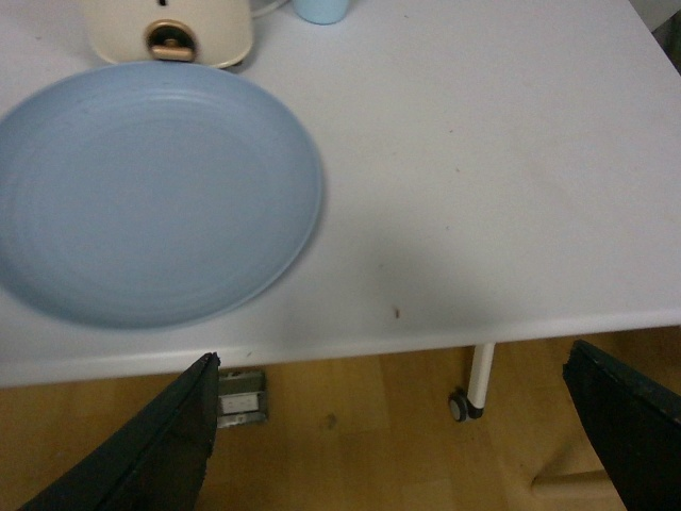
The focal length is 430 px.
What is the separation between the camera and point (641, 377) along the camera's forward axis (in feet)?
0.27

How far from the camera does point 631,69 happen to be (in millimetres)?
486

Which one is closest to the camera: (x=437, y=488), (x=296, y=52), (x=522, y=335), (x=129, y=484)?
(x=129, y=484)

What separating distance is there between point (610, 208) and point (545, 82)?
6.57 inches

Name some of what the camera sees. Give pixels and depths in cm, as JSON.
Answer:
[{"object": "blue plate", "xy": [150, 192], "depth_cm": 30.3}]

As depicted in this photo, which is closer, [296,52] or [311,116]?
[311,116]

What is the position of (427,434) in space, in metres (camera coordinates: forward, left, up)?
(0.985, -0.201, -0.406)

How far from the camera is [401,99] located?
401mm

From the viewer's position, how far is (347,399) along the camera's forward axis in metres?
0.99

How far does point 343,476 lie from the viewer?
0.92 m

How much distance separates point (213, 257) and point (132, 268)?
0.168 feet

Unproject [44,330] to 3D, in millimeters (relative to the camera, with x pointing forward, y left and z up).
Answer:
(252, 178, -42)

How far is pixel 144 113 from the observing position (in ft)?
1.09

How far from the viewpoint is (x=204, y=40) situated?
330mm

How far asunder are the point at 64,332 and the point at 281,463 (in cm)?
76.9

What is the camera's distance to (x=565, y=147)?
0.40m

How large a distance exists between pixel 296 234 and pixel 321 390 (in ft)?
2.53

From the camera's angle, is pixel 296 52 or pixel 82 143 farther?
pixel 296 52
